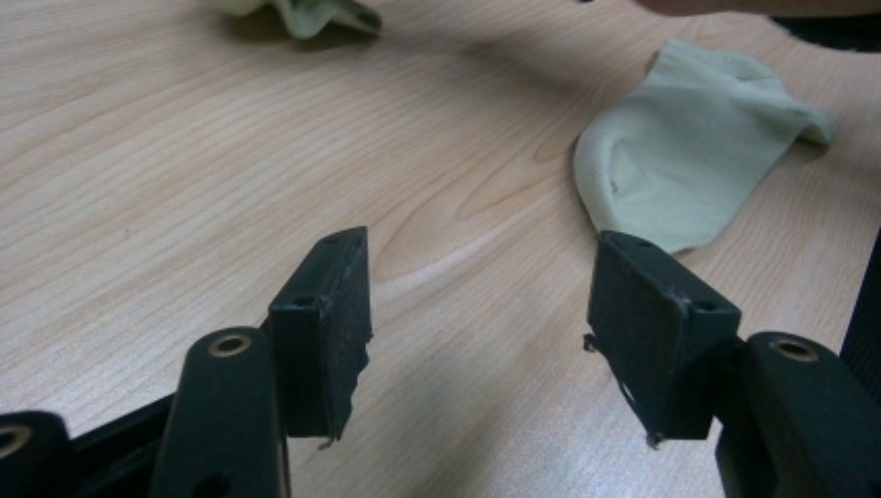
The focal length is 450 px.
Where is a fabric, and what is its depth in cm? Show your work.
Location: (678, 150)
Endpoints: (630, 96), (742, 202)
Size in pixels = sqrt((742 - 630)^2 + (202 - 96)^2) = 154 px
Real size: about 6.9 cm
Distance = focal length * real size / size in pixels = 450 * 6.9 / 154 = 20.2 cm
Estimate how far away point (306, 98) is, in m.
0.19
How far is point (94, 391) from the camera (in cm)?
10.9
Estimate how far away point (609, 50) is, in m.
0.26
